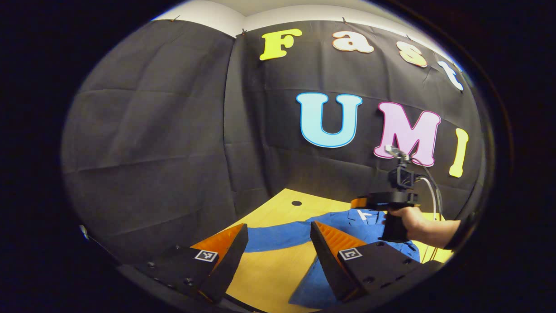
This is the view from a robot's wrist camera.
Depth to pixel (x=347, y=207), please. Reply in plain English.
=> Pixel (x=347, y=207) appears at a camera distance of 67 cm.
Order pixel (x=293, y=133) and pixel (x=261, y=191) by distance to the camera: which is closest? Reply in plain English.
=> Between pixel (x=293, y=133) and pixel (x=261, y=191), the one more in the foreground is pixel (x=293, y=133).
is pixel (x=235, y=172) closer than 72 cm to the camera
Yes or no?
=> No.
